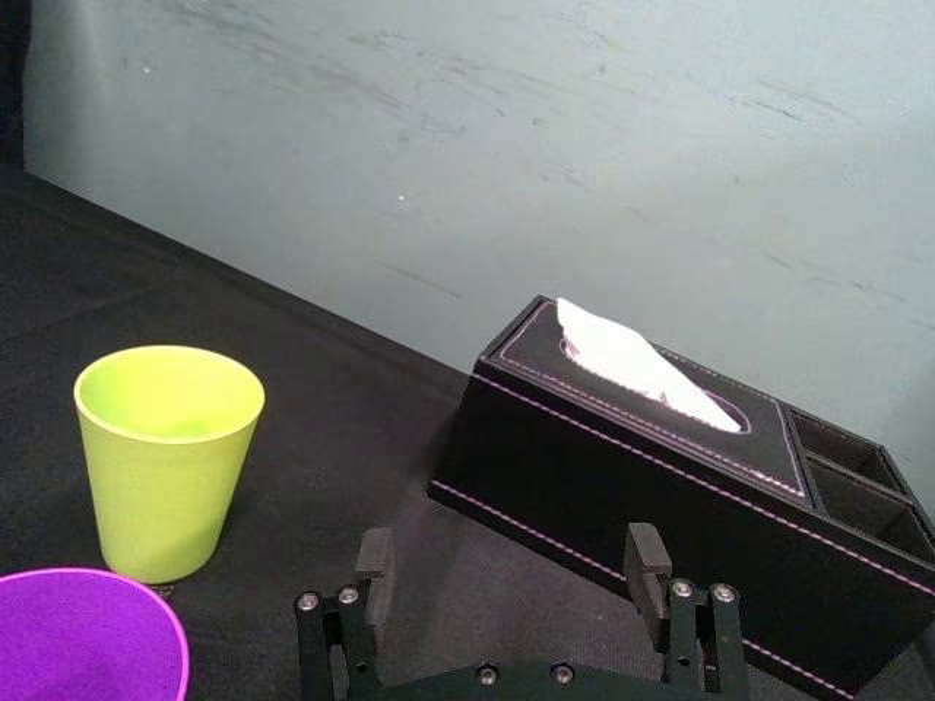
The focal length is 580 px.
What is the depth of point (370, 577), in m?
0.158
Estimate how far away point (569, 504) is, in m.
0.299
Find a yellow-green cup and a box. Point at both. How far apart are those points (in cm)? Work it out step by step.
Yellow-green cup: at (167, 412), depth ≈ 24.7 cm
Box: at (791, 510), depth ≈ 25.6 cm
Difference in the image plane ≈ 27.8 cm
Depth difference = 25.6 − 24.7 = 0.9 cm
Total distance = √(difference in the image plane² + depth difference²) = √(27.8² + 0.9²) = 27.8 cm
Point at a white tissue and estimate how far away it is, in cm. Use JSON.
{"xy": [608, 349], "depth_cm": 32.1}
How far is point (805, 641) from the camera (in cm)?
27.8
